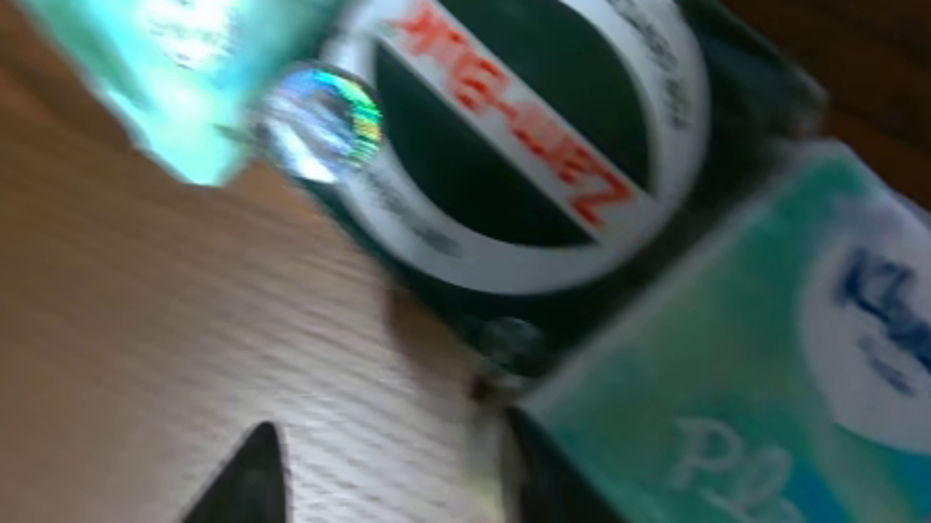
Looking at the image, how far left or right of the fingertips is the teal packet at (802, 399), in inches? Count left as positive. -2.3
